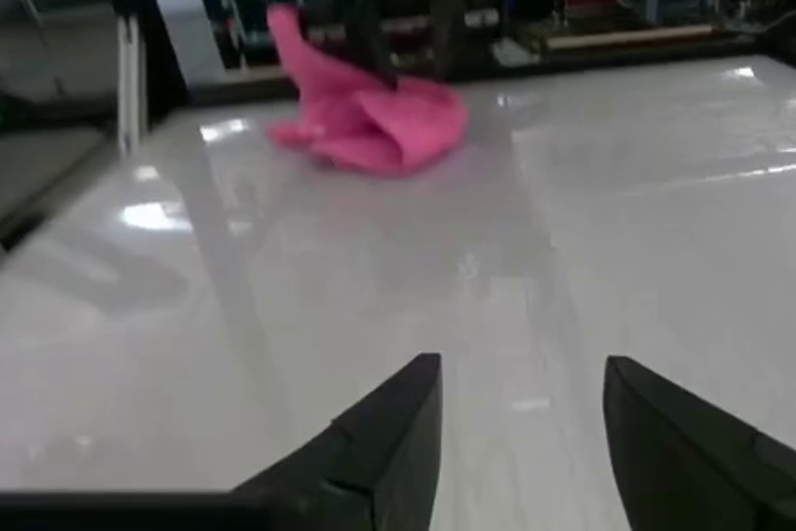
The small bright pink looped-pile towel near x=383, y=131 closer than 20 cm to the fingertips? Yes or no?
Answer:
No.
